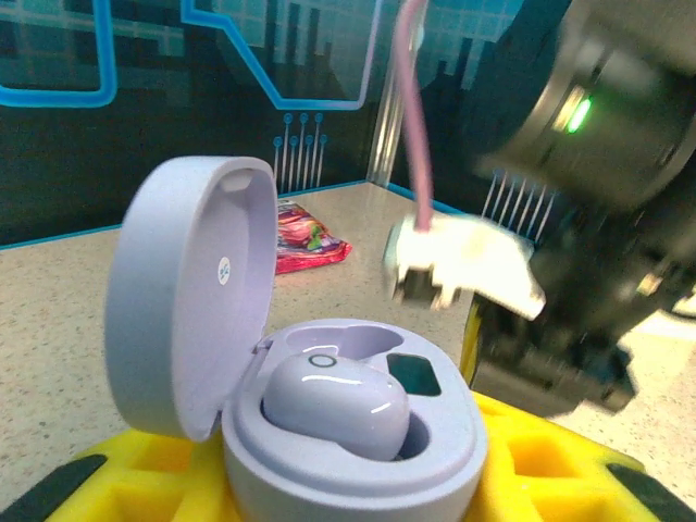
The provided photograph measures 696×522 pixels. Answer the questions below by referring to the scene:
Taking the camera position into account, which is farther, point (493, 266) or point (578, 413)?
point (578, 413)

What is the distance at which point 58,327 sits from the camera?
36.4 cm

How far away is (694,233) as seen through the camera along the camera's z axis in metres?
0.157

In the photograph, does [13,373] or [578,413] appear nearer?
[13,373]

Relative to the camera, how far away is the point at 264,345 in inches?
3.24

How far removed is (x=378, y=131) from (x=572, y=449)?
0.892 meters

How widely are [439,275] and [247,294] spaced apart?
0.425 feet

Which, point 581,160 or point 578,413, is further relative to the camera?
point 578,413

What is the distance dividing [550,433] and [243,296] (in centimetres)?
6.2

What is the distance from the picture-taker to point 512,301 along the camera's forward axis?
20.3 cm

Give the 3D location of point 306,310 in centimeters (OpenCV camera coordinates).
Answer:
(-4.4, 5.3, 44.9)

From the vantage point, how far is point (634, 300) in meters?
0.180

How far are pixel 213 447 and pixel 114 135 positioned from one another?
0.572 m

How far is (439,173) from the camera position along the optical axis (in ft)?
2.854

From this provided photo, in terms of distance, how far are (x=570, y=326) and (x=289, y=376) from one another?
180mm

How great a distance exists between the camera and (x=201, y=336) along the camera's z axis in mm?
68

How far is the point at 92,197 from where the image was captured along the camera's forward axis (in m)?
0.540

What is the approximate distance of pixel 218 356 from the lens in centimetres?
7.3

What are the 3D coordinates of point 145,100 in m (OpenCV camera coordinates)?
(-0.261, -0.206, 0.540)

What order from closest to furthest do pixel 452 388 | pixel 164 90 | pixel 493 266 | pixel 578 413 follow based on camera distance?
pixel 452 388 < pixel 493 266 < pixel 578 413 < pixel 164 90

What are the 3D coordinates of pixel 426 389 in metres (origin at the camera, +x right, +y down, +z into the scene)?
(0.013, 0.021, 0.068)

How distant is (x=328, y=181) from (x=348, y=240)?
0.921 ft

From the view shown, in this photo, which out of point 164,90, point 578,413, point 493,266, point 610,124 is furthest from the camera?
point 164,90
